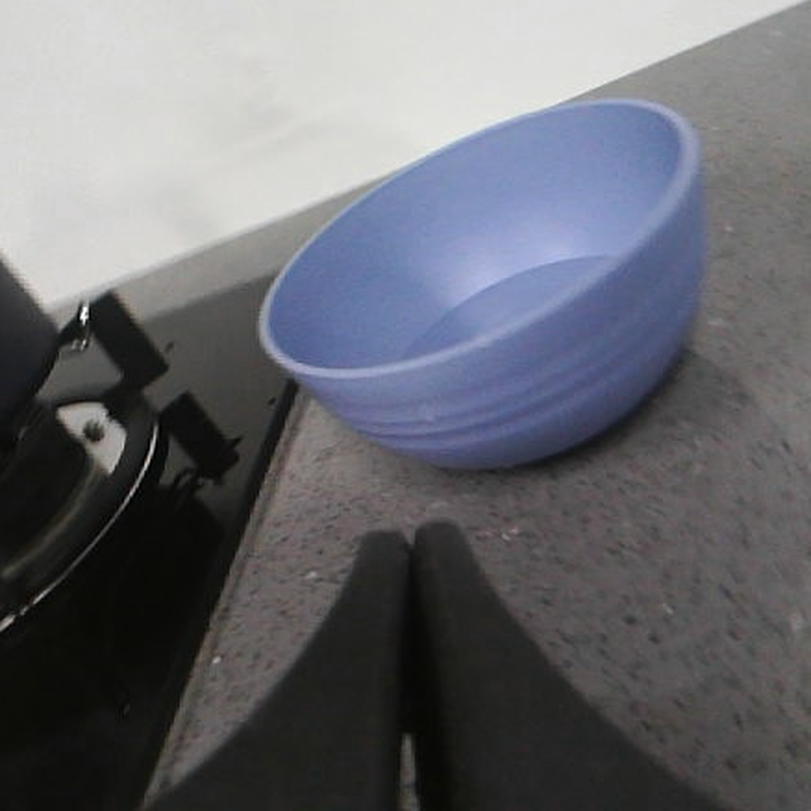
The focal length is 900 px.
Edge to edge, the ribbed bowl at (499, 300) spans 120 mm.
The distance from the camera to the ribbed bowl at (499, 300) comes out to 349 mm.
